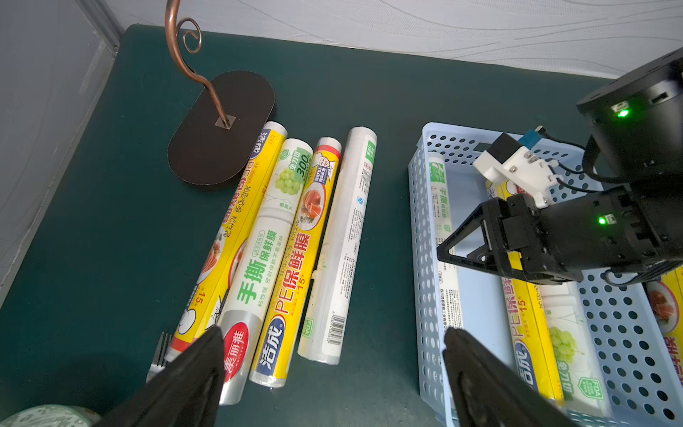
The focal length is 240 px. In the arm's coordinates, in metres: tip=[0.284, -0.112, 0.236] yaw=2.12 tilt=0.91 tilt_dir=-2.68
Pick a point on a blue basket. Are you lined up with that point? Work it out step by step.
Blue basket: at (620, 301)
Going straight down, the gripper lands at: (319, 332)
Gap right in the picture ≈ 0.365 m
Gap up in the picture ≈ 0.029 m
Picture right, in the arm's axes = (cos(yaw), sin(yaw)) = (cos(2.12), sin(2.12)) = (-0.522, 0.853)
Picture up, in the arm's axes = (-sin(yaw), cos(yaw)) = (-0.853, -0.522)
Move = gap right × picture right + gap up × picture up = 0.365 × (-0.522, 0.853) + 0.029 × (-0.853, -0.522) = (-0.215, 0.296) m
Target = tip + move = (0.284, -0.112) + (-0.215, 0.296) = (0.069, 0.184) m
Distance to move = √((-0.215)² + 0.296²) = 0.366 m
Lined up (within 0.02 m)? 0.366 ≥ 0.02, so no
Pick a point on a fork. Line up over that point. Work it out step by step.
Fork: at (160, 356)
Going straight down, the gripper lands at: (319, 332)
Gap right in the picture ≈ -0.181 m
Gap up in the picture ≈ -0.024 m
Picture right, in the arm's axes = (cos(yaw), sin(yaw)) = (cos(2.12), sin(2.12)) = (-0.522, 0.853)
Picture up, in the arm's axes = (-sin(yaw), cos(yaw)) = (-0.853, -0.522)
Move = gap right × picture right + gap up × picture up = -0.181 × (-0.522, 0.853) + (-0.024) × (-0.853, -0.522) = (0.115, -0.142) m
Target = tip + move = (0.284, -0.112) + (0.115, -0.142) = (0.399, -0.254) m
Distance to move = √(0.115² + (-0.142)²) = 0.183 m
Lined up already (within 0.02 m)? 0.183 ≥ 0.02, so no
